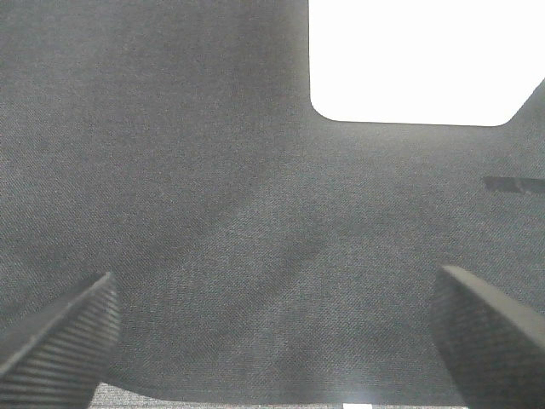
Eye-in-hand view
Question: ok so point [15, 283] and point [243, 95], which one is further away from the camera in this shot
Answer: point [243, 95]

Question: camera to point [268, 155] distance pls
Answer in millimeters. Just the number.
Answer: 424

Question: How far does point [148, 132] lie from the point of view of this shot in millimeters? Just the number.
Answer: 437

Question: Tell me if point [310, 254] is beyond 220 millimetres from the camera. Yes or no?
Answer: yes

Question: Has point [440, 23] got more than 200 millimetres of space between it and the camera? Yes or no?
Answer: yes

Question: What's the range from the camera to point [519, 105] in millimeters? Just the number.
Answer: 413

